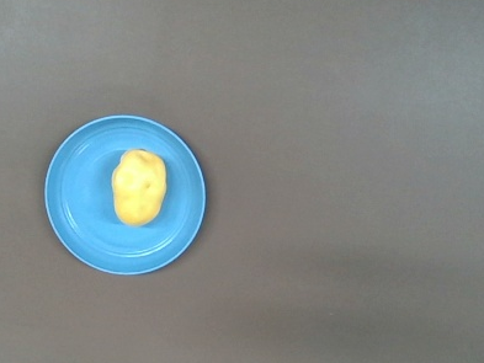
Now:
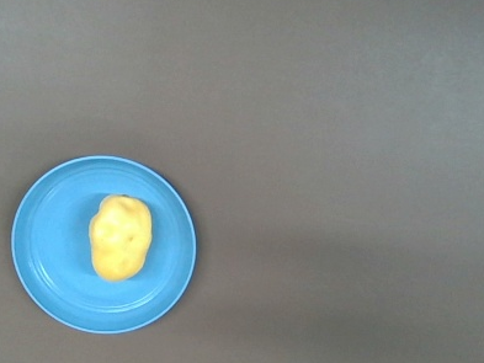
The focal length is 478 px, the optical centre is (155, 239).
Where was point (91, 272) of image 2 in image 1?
[114, 219]
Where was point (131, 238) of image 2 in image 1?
[148, 185]
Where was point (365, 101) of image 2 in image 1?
[354, 63]
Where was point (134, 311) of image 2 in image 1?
[151, 255]
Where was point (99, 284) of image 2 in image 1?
[120, 231]
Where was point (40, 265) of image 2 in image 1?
[68, 214]
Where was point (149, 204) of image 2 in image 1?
[164, 158]
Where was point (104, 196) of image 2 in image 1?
[124, 151]
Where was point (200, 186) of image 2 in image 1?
[208, 142]
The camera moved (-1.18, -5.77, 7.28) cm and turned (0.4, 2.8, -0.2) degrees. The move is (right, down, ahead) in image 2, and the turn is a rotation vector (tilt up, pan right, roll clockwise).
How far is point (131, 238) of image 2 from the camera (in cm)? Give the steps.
Same point in image 1: (148, 185)
Lens distortion: small
Corrected for the turn = (148, 185) rotated by (-0.4, -2.8, 0.2) degrees = (125, 188)
Parallax in y = 188 − 238 = -50 px
Pixels from centre = 188 − 239 = -51 px
Depth = (focal length × move down − pixels from centre × move ahead) / parallax = (478 × (-5.77) − (-51) × 7.28) / (-50) = (-2758.06 − (-371.28)) / (-50) = -2386.78 / (-50) = 47.7 cm
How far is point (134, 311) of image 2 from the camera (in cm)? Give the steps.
Same point in image 1: (151, 255)
Lens distortion: small
Corrected for the turn = (151, 255) rotated by (-0.4, -2.8, 0.2) degrees = (128, 258)
Parallax in y = 258 − 311 = -53 px
Pixels from centre = 258 − 239 = 19 px
Depth = (focal length × move down − pixels from centre × move ahead) / parallax = (478 × (-5.77) − 19 × 7.28) / (-53) = (-2758.06 − 138.32) / (-53) = -2896.38 / (-53) = 54.6 cm
